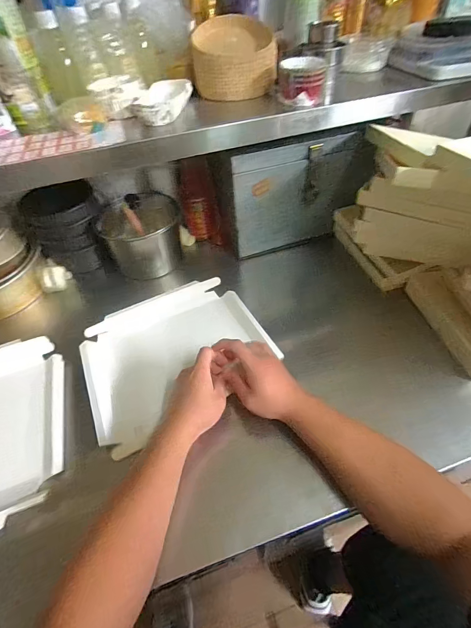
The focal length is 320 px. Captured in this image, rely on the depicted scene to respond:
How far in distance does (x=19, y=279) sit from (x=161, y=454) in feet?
1.698

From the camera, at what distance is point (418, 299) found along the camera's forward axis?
62.9 centimetres

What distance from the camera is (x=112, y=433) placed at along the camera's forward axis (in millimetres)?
497

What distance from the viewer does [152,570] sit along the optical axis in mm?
368

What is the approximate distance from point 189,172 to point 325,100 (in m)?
0.328

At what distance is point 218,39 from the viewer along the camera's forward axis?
1.864ft

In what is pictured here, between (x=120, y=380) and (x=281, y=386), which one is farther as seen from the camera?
(x=120, y=380)

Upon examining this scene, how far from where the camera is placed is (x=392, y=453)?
15.89 inches

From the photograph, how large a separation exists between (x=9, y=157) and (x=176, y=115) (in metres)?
0.267

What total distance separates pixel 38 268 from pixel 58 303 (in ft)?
0.309

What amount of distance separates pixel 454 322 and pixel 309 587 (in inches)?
34.41

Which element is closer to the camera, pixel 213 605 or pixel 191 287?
pixel 191 287

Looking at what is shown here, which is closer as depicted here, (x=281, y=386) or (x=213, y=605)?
(x=281, y=386)

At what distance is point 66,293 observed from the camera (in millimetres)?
765

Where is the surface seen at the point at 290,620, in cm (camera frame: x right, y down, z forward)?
(16.0, 88.9, 91.8)

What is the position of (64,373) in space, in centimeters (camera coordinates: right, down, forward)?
(-31.8, 11.0, 59.0)

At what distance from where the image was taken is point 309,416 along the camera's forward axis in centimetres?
43.6

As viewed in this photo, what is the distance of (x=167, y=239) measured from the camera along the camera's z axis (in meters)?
0.743

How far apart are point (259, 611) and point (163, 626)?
0.285m

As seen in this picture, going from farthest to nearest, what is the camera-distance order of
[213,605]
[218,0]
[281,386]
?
[213,605] → [218,0] → [281,386]

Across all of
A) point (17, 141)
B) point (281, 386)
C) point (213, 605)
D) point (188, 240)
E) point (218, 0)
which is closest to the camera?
point (281, 386)

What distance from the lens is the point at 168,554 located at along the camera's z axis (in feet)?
1.553

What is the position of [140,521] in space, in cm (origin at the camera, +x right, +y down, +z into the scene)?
(-11.4, 24.8, 37.9)
